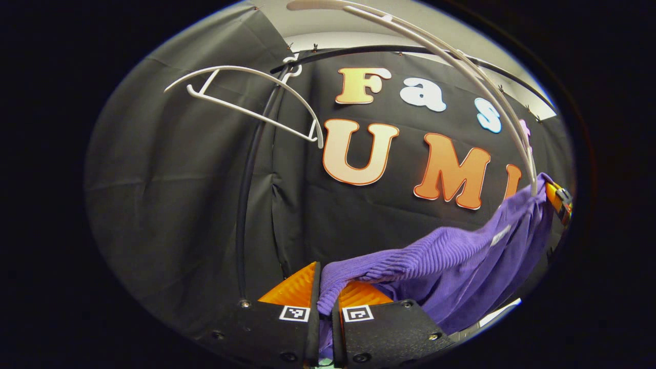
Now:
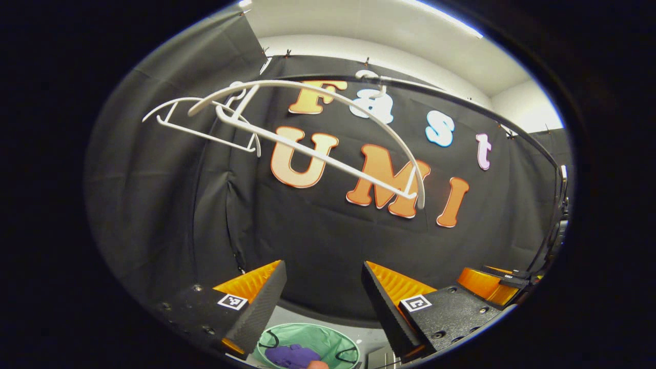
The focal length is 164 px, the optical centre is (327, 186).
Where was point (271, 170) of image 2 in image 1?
[324, 169]
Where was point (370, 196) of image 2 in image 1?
[438, 189]
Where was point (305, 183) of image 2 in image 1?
[366, 180]
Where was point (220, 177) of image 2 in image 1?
[264, 180]
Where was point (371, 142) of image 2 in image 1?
[431, 130]
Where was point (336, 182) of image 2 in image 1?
[401, 176]
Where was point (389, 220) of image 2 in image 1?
[456, 214]
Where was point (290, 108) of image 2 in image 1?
[337, 99]
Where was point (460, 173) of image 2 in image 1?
[514, 160]
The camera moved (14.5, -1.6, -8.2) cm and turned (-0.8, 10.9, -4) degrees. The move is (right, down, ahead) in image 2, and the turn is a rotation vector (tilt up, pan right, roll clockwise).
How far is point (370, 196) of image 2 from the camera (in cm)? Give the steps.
Same point in image 1: (438, 189)
Lens distortion: too large to triangulate
Depth by eye ≈ 71.8 cm
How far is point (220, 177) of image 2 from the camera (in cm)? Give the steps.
Same point in image 1: (264, 180)
Lens distortion: too large to triangulate
Depth by eye ≈ 79.7 cm
